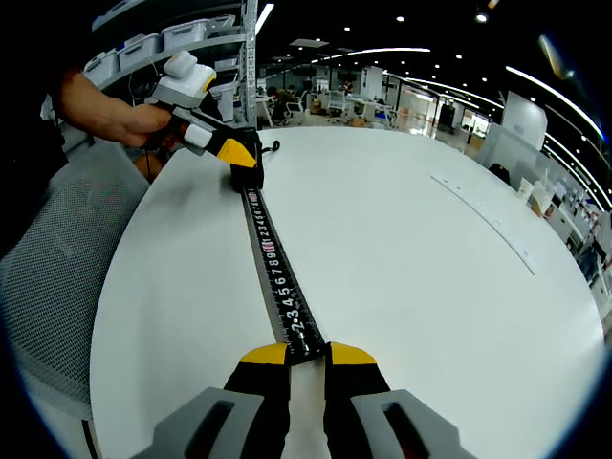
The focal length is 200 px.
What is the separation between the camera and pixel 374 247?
0.659ft

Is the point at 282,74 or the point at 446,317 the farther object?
the point at 282,74

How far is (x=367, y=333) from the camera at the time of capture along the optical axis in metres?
0.14

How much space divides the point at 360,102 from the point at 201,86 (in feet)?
16.07

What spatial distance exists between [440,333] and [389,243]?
0.11m

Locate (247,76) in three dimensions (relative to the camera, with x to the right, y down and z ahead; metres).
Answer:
(-0.311, -0.856, 0.729)

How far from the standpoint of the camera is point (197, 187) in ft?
0.94

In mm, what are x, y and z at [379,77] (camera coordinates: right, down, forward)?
(1895, -4461, 3810)

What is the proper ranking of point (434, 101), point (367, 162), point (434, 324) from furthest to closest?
point (434, 101) > point (367, 162) > point (434, 324)

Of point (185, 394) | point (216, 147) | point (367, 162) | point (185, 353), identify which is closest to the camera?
point (185, 394)

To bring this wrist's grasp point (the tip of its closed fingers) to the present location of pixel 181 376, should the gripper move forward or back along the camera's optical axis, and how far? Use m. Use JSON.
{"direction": "back", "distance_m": 0.025}

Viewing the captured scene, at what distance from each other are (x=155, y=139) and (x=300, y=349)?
30.4 centimetres

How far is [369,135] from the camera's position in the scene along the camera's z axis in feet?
1.88

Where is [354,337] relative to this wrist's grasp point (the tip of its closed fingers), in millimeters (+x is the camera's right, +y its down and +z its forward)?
(29, 6, 9)

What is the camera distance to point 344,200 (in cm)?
26.2

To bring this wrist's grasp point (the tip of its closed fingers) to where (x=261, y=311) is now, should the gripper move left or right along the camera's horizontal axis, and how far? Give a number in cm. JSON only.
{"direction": "left", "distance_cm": 4.0}

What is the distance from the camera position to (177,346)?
116 millimetres

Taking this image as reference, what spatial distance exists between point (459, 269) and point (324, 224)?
0.546 ft

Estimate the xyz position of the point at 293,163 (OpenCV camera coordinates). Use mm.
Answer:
(-28, -145, 346)

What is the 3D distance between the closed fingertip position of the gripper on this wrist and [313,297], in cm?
3.7

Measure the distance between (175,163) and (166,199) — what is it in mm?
200

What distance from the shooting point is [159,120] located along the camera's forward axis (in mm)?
157

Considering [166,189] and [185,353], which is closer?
[185,353]

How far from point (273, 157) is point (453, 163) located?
554 millimetres

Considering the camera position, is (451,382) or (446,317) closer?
(451,382)

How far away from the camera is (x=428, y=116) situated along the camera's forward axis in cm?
389.9

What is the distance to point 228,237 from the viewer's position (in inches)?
8.01
